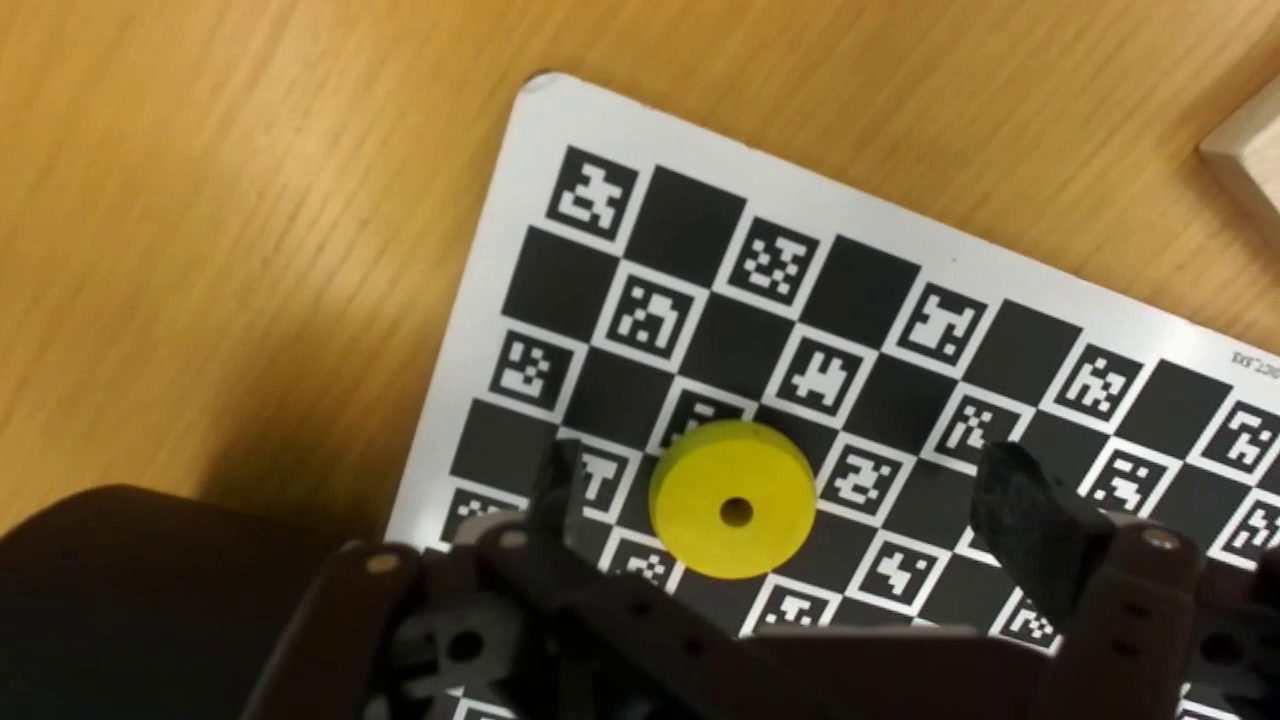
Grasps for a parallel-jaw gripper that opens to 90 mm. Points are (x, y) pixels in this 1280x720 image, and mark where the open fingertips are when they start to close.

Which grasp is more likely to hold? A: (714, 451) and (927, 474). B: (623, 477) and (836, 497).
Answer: B

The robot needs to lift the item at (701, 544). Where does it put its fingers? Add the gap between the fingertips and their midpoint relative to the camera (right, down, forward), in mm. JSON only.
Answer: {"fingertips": [[607, 524], [853, 455]], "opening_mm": 58, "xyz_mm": [20, 29, 168]}

